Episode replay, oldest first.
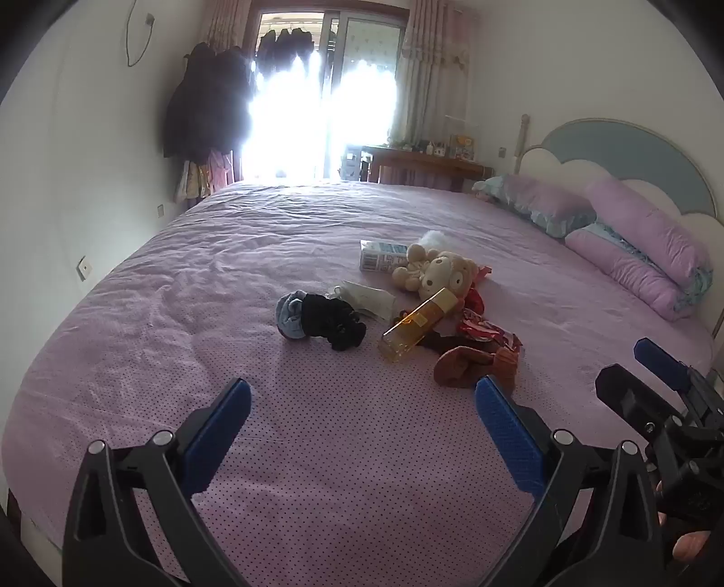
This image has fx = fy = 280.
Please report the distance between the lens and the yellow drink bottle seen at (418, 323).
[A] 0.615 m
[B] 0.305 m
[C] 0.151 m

[B]

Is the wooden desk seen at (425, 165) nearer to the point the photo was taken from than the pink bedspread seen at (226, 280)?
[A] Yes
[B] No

[B]

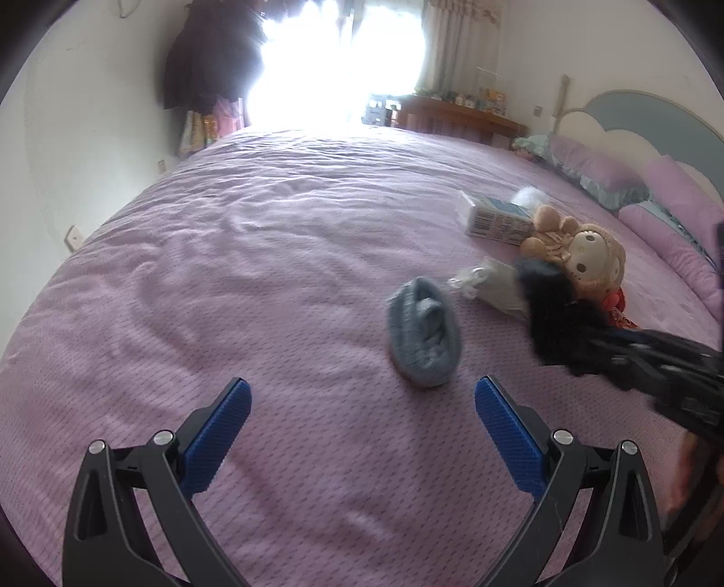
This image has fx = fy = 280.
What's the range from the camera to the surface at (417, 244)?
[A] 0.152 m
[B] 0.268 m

[B]

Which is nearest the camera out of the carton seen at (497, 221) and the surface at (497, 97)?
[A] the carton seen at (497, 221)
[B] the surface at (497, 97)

[A]

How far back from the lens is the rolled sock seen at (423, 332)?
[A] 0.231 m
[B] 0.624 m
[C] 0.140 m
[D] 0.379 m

[C]

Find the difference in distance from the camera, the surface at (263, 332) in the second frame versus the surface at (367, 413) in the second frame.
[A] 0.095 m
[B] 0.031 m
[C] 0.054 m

[B]

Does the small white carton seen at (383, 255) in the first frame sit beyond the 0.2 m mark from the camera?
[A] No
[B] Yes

[B]

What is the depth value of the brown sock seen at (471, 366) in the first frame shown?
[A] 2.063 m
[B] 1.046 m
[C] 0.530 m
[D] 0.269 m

[D]

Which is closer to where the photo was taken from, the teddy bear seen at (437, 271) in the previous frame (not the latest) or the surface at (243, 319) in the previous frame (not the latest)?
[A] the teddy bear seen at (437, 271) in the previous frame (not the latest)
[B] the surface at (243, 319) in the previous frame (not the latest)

[B]

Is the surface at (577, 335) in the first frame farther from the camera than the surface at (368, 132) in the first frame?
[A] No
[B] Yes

[A]

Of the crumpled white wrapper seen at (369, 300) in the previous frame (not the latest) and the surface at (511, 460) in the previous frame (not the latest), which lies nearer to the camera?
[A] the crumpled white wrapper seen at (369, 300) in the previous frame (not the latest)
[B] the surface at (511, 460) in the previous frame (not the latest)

[B]

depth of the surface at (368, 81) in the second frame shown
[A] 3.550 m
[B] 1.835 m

[B]

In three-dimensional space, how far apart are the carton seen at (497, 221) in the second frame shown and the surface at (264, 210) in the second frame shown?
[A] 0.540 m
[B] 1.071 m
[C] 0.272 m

[C]

